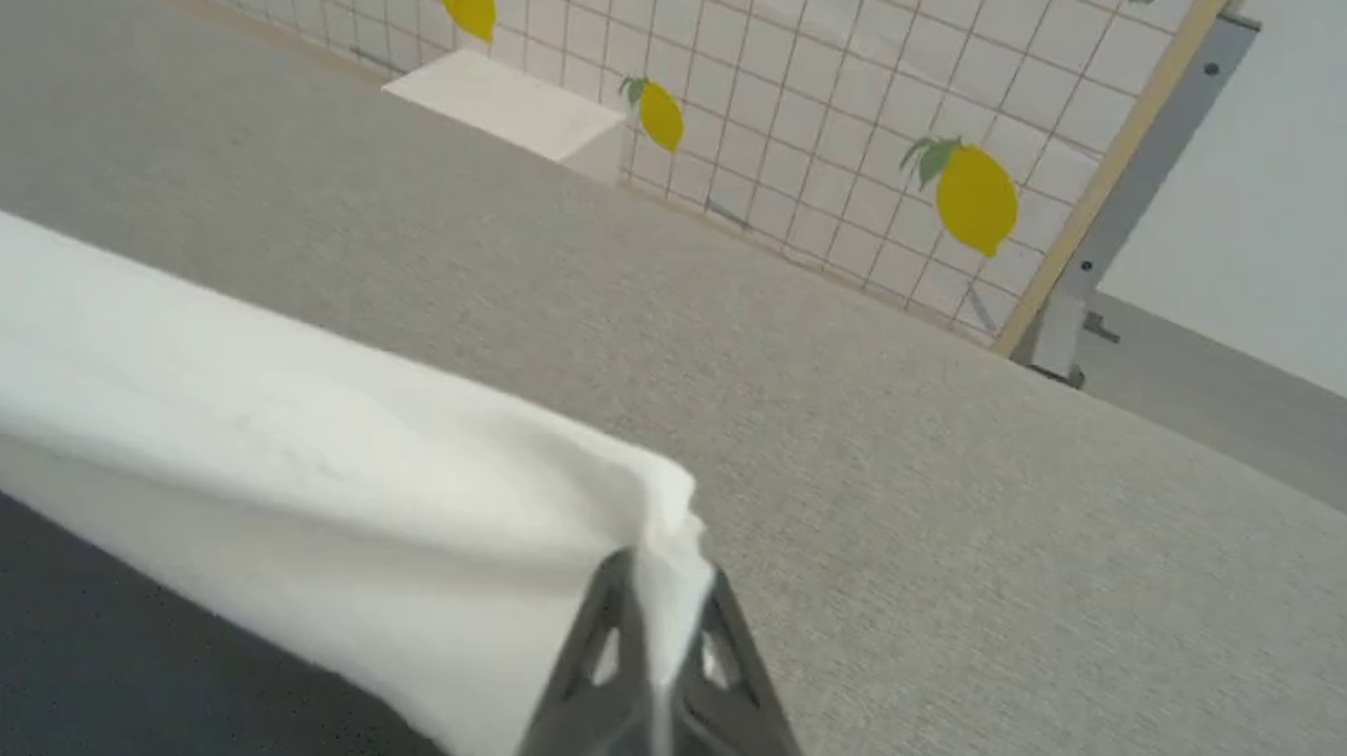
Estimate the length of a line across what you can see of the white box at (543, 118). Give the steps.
True span ≈ 24.8 cm
Endpoints: (420, 67), (625, 152)
Span in the image = √((625 − 420)² + (152 − 67)²) = 222 px
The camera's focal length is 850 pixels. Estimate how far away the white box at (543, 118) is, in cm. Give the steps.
Distance = focal length × true span / span in the image = 850 × 24.8 / 222 = 95.0 cm
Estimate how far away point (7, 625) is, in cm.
21.8
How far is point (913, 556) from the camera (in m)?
0.288
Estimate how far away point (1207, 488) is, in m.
0.351
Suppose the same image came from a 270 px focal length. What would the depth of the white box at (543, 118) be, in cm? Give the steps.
Distance = focal length × true span / span in the image = 270 × 24.8 / 222 = 30.2 cm
